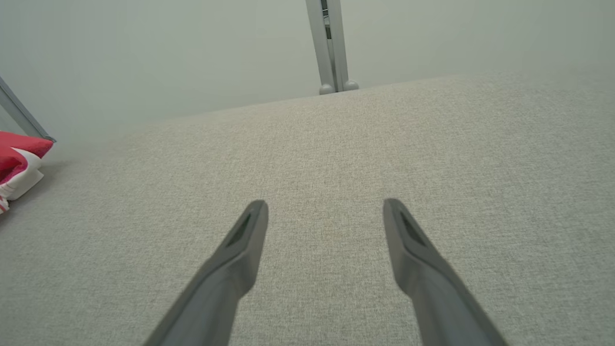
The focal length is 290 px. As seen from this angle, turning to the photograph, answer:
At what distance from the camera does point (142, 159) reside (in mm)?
398

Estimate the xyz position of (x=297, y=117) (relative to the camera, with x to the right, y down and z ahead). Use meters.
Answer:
(-0.013, -0.076, 0.405)

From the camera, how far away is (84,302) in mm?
235

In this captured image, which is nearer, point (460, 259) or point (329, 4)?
point (460, 259)

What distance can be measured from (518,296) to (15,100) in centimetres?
135.4

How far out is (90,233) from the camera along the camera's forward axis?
0.972ft

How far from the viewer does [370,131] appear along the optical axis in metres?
0.336

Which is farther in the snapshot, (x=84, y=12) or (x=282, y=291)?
(x=84, y=12)

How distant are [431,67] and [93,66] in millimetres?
962

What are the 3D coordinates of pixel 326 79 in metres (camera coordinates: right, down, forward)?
(0.055, -0.266, 0.829)

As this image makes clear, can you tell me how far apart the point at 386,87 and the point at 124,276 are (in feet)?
1.359

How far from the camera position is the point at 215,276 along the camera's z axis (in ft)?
0.244

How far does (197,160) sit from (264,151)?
0.285 feet

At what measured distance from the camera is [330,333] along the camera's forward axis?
0.180 meters

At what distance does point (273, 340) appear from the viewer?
0.603 ft

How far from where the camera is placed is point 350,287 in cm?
19.8

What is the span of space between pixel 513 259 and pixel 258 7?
75.8cm

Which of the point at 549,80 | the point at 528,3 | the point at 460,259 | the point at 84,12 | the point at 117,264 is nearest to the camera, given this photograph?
the point at 460,259

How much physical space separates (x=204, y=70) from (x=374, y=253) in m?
0.793

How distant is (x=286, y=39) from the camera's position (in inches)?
30.23

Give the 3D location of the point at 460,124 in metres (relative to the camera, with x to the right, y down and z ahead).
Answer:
(0.168, -0.053, 0.315)

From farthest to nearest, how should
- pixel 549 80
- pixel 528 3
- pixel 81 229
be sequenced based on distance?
pixel 528 3, pixel 549 80, pixel 81 229

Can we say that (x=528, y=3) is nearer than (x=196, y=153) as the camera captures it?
No
